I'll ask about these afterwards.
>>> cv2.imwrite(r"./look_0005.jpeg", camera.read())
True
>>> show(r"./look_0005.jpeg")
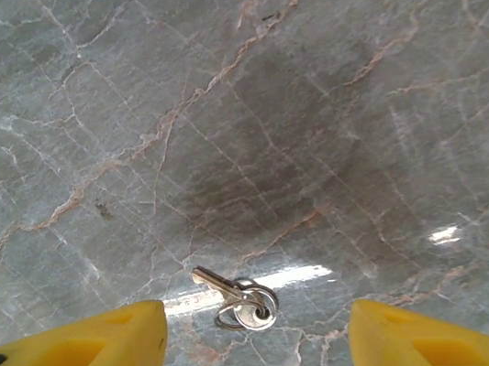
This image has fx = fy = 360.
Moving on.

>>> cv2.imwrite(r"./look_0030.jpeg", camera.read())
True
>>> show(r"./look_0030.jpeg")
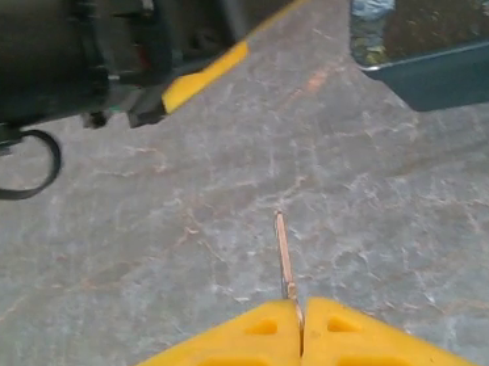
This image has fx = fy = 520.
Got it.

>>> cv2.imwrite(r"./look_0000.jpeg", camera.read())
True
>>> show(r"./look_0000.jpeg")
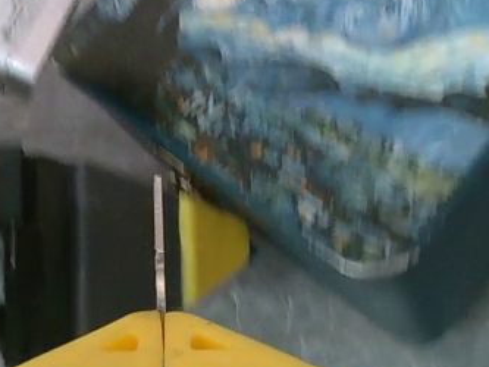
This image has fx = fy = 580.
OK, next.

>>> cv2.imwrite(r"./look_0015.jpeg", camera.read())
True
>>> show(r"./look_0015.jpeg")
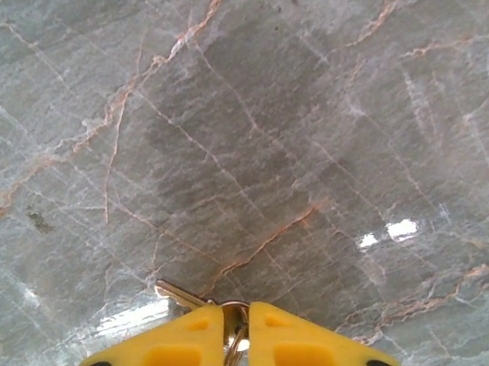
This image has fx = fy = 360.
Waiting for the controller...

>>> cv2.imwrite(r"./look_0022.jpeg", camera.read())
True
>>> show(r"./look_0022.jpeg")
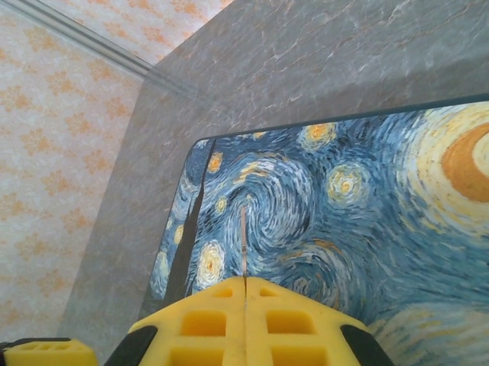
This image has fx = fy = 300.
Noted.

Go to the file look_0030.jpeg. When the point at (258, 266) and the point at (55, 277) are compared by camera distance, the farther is the point at (55, 277).
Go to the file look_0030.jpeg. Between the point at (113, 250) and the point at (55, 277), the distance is 80 millimeters.
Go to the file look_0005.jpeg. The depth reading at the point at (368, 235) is 104 millimeters.
